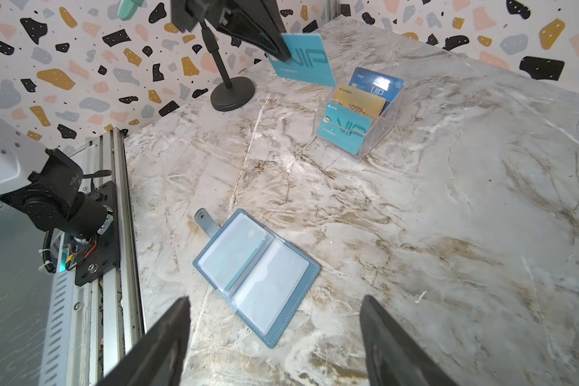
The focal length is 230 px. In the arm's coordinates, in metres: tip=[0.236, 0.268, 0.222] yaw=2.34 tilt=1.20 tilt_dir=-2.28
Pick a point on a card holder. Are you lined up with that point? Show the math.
Card holder: at (258, 271)
Where the gripper would land if lowered vertically: (318, 359)
Gap right in the picture ~ -0.065 m
Gap up in the picture ~ 0.088 m
Picture right, in the arm's axes = (cos(yaw), sin(yaw)) = (cos(2.34), sin(2.34)) = (-0.696, 0.718)
Picture up, in the arm's axes = (-sin(yaw), cos(yaw)) = (-0.718, -0.696)
Move = gap right * picture right + gap up * picture up = -0.065 * (-0.696, 0.718) + 0.088 * (-0.718, -0.696) = (-0.018, -0.108) m
Goal = tip + move = (0.236, 0.268) + (-0.018, -0.108) = (0.218, 0.160) m
Distance to move = sqrt((-0.018)**2 + (-0.108)**2) = 0.109 m
Lined up (within 0.02 m)? 0.109 >= 0.02, so no
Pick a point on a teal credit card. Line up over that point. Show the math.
Teal credit card: at (348, 135)
Where the gripper would land if lowered vertically: (318, 359)
Gap right in the picture ~ 0.088 m
Gap up in the picture ~ 0.272 m
Picture right, in the arm's axes = (cos(yaw), sin(yaw)) = (cos(2.34), sin(2.34)) = (-0.696, 0.718)
Picture up, in the arm's axes = (-sin(yaw), cos(yaw)) = (-0.718, -0.696)
Move = gap right * picture right + gap up * picture up = 0.088 * (-0.696, 0.718) + 0.272 * (-0.718, -0.696) = (-0.257, -0.126) m
Goal = tip + move = (0.236, 0.268) + (-0.257, -0.126) = (-0.021, 0.142) m
Distance to move = sqrt((-0.257)**2 + (-0.126)**2) = 0.286 m
Lined up before the move (within 0.02 m)? 0.286 >= 0.02, so no
